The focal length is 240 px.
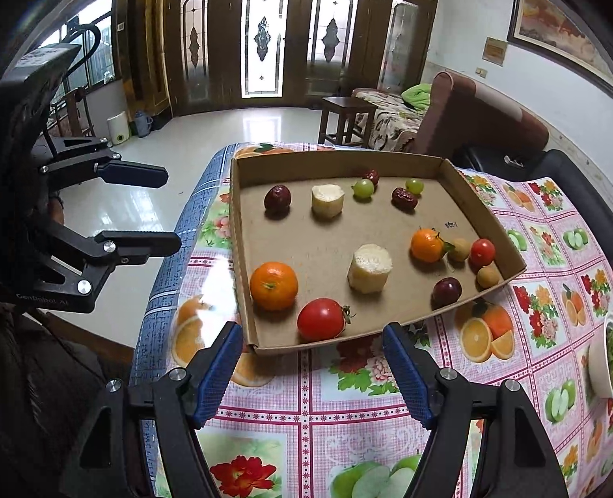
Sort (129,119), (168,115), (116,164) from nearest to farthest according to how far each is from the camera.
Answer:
(116,164) → (129,119) → (168,115)

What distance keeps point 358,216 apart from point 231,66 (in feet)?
10.054

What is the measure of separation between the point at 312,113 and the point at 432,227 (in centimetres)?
284.2

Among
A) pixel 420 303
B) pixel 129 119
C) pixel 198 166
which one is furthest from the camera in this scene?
pixel 129 119

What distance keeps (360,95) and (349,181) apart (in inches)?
94.22

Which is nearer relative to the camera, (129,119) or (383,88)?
(129,119)

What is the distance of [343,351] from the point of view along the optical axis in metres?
0.171

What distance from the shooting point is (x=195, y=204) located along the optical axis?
256 mm

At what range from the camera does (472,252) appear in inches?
8.75

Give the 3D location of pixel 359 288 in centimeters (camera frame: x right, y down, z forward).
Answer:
(4.4, 3.2, 19.4)

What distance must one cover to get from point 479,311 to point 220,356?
24.0cm

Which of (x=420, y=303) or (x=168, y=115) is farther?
(x=168, y=115)

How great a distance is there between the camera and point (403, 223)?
0.838ft

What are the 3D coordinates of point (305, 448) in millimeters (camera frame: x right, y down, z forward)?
(-1, 133, 122)

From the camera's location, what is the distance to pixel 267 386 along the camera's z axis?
150 mm

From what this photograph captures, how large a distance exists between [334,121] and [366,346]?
259.8 cm

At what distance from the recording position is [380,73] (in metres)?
2.410

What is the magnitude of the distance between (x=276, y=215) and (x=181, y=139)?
8.248 ft

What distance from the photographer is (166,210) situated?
1.412 metres

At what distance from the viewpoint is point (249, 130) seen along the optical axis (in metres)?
2.212

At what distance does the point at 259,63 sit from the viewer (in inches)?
88.49

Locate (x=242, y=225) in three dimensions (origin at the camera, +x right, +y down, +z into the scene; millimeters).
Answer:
(-64, -24, 236)

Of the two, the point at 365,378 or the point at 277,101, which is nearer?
the point at 365,378
